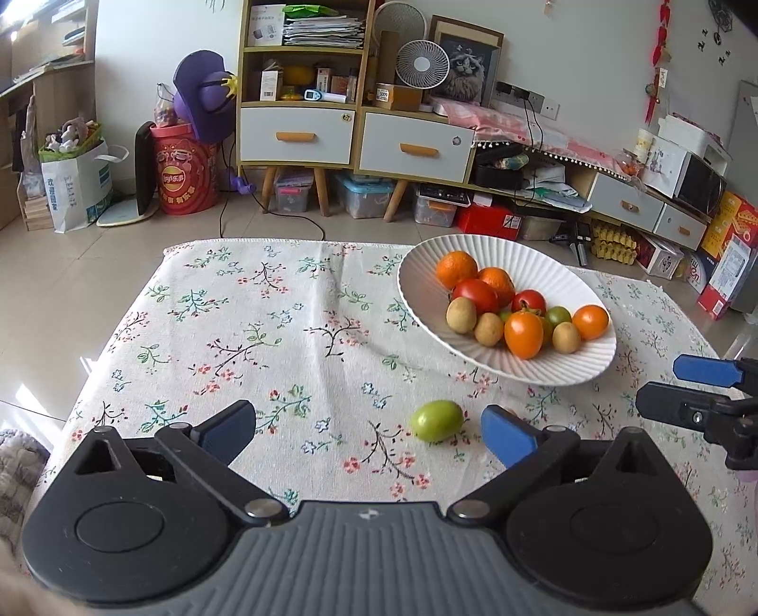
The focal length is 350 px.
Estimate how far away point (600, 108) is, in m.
1.110
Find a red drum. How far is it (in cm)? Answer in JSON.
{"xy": [183, 175], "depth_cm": 104.4}
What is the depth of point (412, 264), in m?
0.321
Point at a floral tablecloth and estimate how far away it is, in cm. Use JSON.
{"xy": [246, 331], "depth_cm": 28.2}
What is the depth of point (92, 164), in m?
0.924
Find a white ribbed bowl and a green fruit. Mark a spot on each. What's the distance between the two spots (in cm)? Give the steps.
White ribbed bowl: at (544, 369), depth ≈ 24.4 cm
Green fruit: at (435, 421), depth ≈ 21.5 cm
Difference across the image ≈ 9.5 cm
Depth difference = 24.4 - 21.5 = 2.9 cm
Straight-line distance = sqrt(difference across the image^2 + depth difference^2) = sqrt(9.5^2 + 2.9^2) = 9.9 cm
